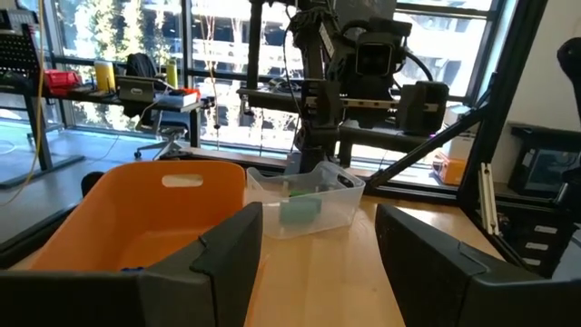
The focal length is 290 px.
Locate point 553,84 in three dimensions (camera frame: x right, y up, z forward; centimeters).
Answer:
(246.1, 77.6, 274.9)

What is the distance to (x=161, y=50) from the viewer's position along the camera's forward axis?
10.404ft

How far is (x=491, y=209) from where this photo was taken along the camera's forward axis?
0.611 metres

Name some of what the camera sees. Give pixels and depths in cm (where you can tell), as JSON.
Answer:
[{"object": "clear tub", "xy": [312, 204]}, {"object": "bin", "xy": [136, 218], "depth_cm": 45.0}]

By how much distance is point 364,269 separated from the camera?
0.451 metres

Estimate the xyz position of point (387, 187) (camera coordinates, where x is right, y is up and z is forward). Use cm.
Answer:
(22.7, -5.2, 70.9)

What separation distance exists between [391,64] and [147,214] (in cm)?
43.0

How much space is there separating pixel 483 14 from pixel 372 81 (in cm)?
345.0

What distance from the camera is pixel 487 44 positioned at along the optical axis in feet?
9.951

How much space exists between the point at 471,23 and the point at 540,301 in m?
3.777

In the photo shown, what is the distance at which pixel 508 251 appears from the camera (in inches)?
20.75

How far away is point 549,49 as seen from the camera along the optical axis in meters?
2.664

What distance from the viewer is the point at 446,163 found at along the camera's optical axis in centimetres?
305.3

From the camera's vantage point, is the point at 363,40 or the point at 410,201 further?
the point at 410,201

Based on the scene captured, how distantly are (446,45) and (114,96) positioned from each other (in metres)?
3.152

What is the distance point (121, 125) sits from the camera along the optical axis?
3460 millimetres

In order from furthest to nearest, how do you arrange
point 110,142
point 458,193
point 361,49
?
point 110,142 > point 458,193 > point 361,49
